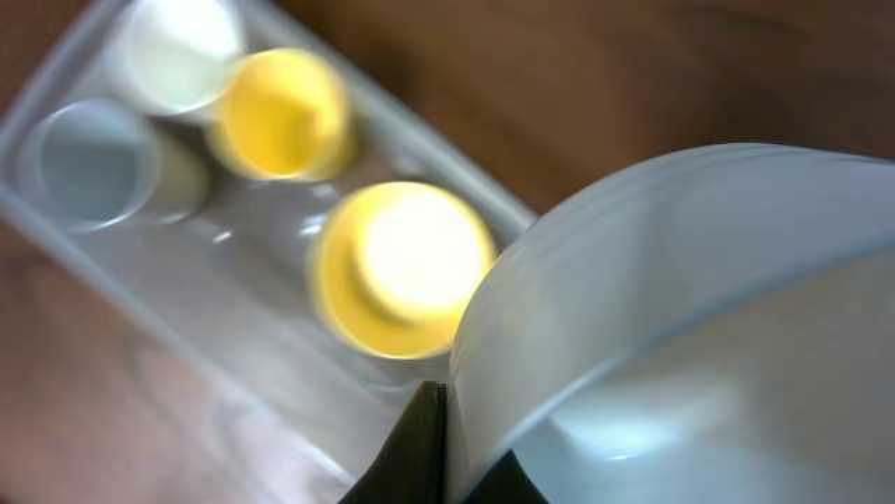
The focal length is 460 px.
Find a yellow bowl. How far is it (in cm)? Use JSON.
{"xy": [281, 135], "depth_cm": 30.9}
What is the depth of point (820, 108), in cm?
35.1
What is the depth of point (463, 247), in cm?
32.1
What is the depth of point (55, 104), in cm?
36.7
